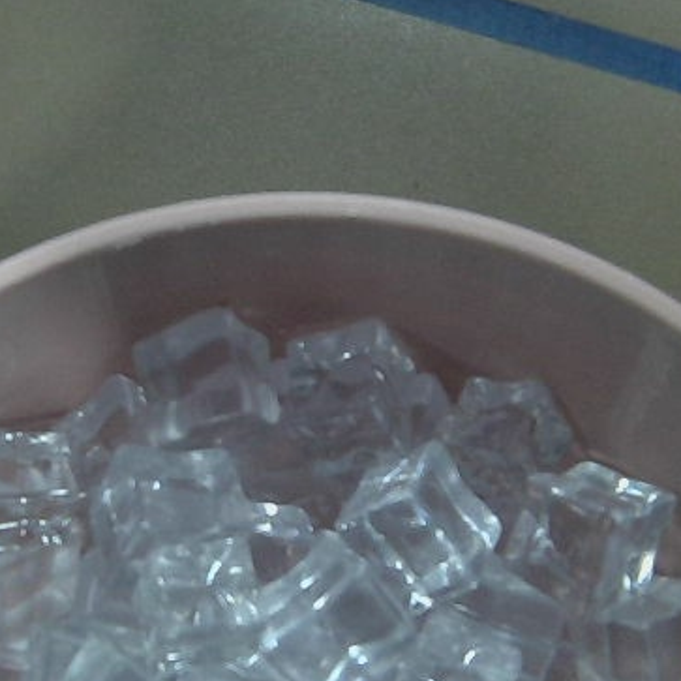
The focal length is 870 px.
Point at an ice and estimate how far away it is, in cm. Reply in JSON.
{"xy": [411, 518], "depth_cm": 16.7}
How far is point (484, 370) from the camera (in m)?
0.170
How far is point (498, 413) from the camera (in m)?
0.171
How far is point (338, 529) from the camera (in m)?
0.167
